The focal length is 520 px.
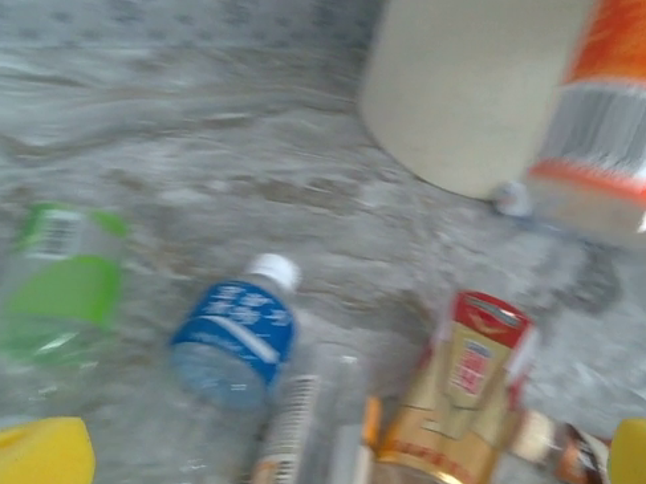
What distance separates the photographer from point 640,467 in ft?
0.267

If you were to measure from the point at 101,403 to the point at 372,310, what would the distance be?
7.56 inches

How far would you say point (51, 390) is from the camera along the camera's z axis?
287 millimetres

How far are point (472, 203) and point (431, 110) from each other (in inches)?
4.22

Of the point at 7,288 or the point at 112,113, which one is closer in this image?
the point at 7,288

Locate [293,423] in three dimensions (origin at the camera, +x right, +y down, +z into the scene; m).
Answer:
(-0.015, 0.092, 0.263)

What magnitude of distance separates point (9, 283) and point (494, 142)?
0.383 m

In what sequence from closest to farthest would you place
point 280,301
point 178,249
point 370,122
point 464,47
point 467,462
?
1. point 467,462
2. point 280,301
3. point 178,249
4. point 464,47
5. point 370,122

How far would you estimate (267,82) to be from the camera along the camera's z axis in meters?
0.541

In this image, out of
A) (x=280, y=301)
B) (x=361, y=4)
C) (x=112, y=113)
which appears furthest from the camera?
(x=361, y=4)

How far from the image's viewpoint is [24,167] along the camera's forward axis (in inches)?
14.95

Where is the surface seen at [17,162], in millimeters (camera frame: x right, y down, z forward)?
(-219, -57, 380)

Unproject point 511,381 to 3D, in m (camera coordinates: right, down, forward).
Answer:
(0.111, 0.082, 0.301)

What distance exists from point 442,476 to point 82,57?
0.454m

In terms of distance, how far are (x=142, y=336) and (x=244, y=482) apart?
108mm

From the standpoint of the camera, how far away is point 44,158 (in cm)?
39.1

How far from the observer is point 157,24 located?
20.93 inches

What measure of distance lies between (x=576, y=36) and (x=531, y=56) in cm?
3.3

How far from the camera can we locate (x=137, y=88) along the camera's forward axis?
474 millimetres

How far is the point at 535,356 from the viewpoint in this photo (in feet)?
1.341

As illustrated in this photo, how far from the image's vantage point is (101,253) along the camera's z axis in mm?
288

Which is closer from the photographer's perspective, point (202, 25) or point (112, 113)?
point (112, 113)
